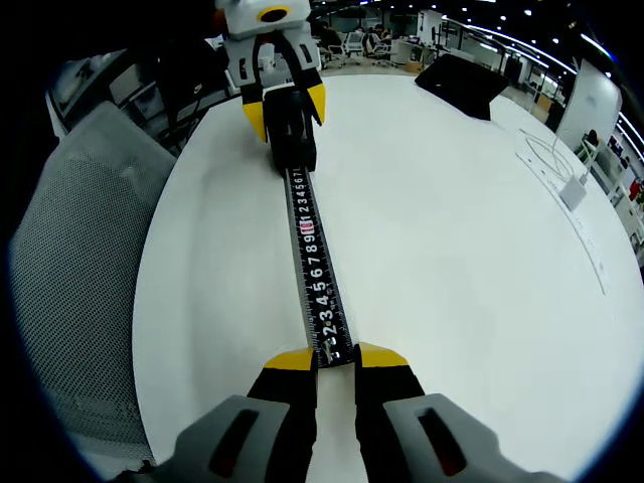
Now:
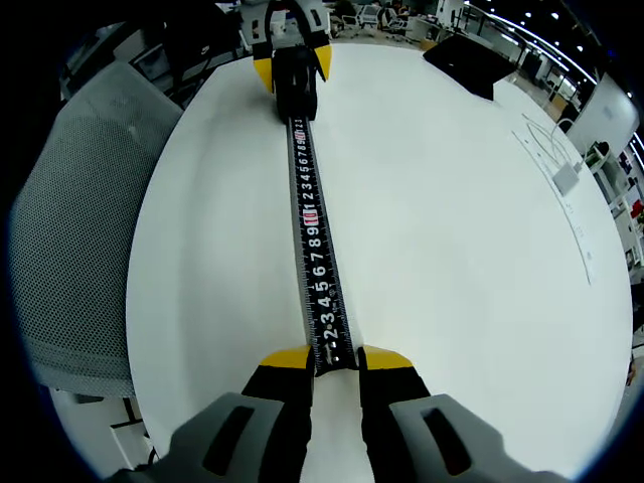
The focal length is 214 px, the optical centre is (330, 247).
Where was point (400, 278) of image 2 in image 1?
[420, 340]
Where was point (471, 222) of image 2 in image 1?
[486, 265]
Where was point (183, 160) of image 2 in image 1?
[179, 216]
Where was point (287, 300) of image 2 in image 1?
hidden
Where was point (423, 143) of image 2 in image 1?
[429, 182]
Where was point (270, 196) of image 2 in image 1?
[273, 262]
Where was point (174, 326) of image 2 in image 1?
[187, 397]
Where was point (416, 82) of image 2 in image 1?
[411, 110]
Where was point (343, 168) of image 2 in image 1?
[349, 223]
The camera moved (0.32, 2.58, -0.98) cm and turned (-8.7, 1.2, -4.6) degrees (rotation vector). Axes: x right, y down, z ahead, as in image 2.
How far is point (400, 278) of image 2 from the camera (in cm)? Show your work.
Match in image 1: (420, 340)
Lens distortion: too large to triangulate
Depth by eye ≈ 14.5 cm
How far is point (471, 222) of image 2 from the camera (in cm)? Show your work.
Match in image 1: (486, 265)
Lens distortion: too large to triangulate
Depth by eye ≈ 16.4 cm
